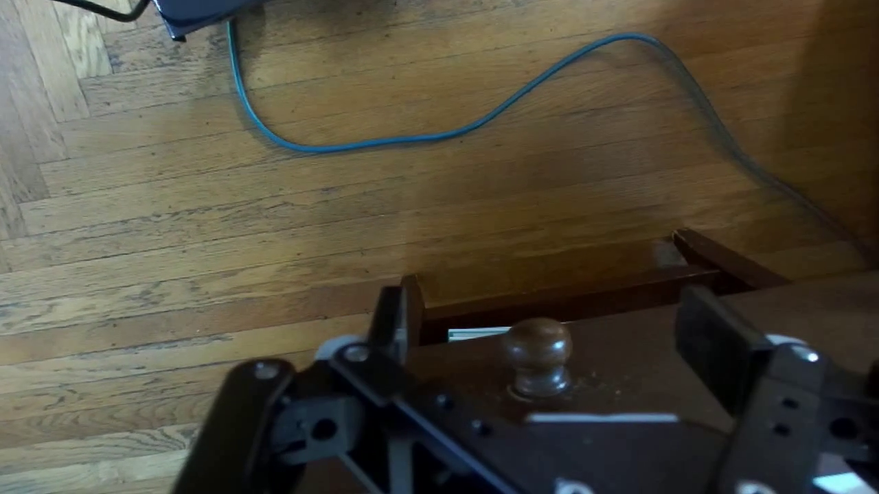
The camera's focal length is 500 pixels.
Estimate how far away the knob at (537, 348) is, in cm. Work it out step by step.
True size ≈ 3.0 cm
Opposite edges: (531, 319), (549, 396)
Size in the image = √((549 − 531)² + (396 − 319)²) = 79 px
Depth = focal length × true size / size in the image = 500 × 3.0 / 79 = 19.0 cm
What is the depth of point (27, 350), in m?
0.848
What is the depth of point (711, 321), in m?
0.140
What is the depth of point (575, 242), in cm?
78.7
